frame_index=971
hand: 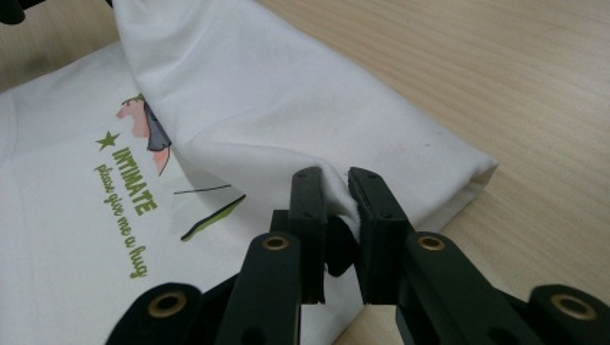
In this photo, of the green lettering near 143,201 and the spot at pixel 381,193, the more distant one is the green lettering near 143,201.
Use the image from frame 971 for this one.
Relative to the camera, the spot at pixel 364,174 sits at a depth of 9.7 centimeters.
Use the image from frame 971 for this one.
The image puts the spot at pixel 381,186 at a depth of 9.0 centimeters.
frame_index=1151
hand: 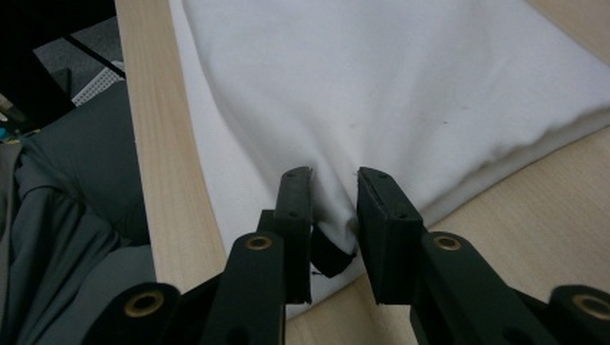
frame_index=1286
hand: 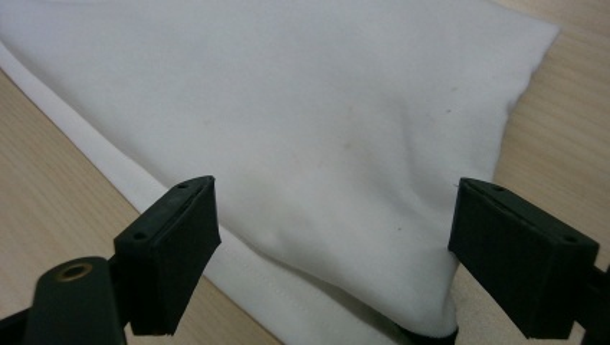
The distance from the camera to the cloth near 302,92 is 15.5 centimeters.
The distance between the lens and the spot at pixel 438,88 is 14.8 centimeters.
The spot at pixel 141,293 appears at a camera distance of 6.3 centimeters.
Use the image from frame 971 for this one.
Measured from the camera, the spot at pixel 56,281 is 16.7 centimeters away.
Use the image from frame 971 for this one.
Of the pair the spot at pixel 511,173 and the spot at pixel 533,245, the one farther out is the spot at pixel 511,173.
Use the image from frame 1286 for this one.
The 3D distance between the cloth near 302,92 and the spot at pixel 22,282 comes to 14.3 centimeters.
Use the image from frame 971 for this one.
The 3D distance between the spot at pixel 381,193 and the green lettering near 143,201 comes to 15.5 centimeters.
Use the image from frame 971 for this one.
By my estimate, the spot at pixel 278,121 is 15.6 centimeters from the camera.
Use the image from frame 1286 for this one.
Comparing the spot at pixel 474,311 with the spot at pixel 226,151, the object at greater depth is the spot at pixel 226,151.
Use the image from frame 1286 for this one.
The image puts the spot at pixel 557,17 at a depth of 17.7 centimeters.
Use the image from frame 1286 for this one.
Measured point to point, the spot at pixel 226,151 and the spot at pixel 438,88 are 10.4 centimeters apart.
